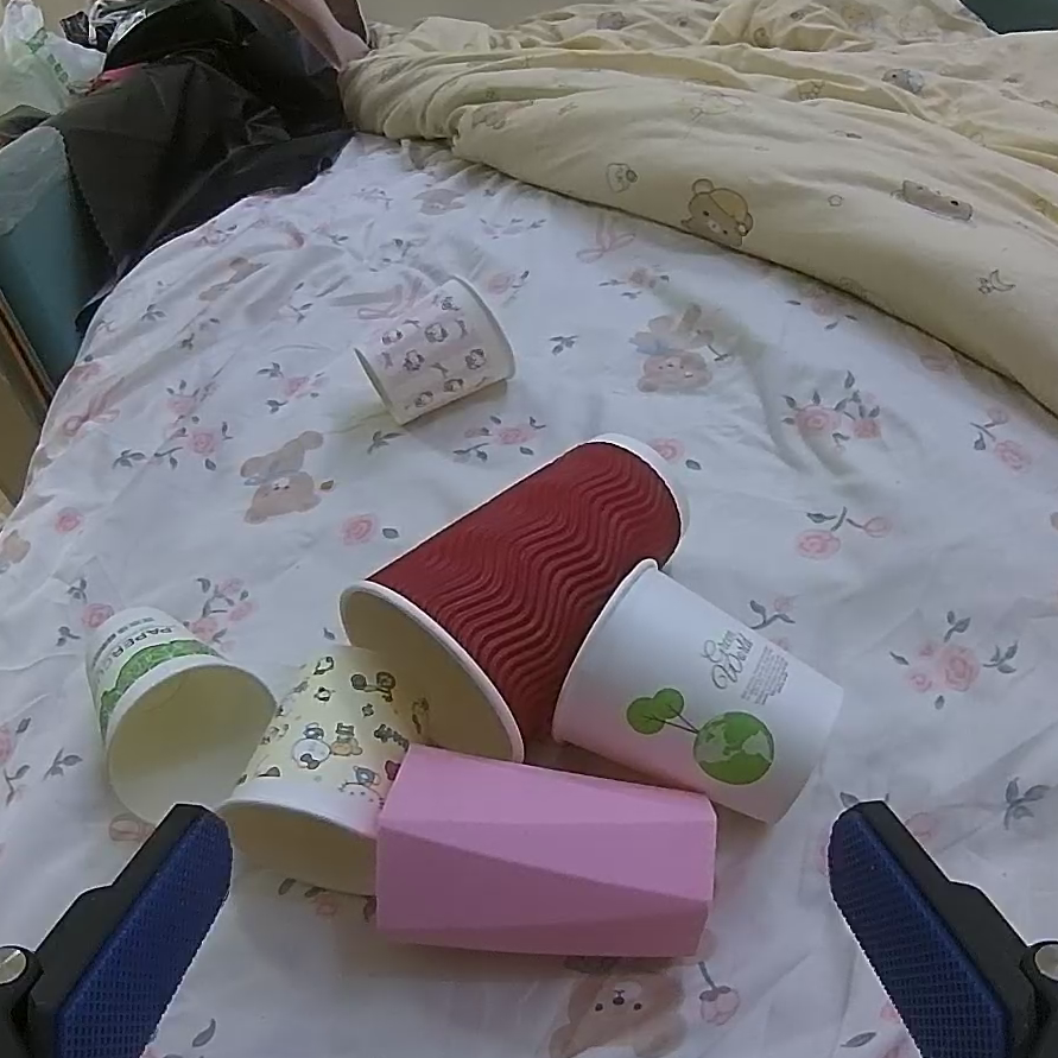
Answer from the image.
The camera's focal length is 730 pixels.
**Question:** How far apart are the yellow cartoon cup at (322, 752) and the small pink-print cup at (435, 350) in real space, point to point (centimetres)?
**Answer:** about 23.9 centimetres

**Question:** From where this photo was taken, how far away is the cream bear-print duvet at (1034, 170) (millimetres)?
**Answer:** about 399 millimetres

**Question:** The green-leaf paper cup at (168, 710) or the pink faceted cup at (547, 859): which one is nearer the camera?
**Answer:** the pink faceted cup

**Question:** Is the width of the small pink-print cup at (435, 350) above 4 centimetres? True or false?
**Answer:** true

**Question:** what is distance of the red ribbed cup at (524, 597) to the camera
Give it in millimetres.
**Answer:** about 234 millimetres

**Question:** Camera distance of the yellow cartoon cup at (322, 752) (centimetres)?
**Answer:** about 22.0 centimetres

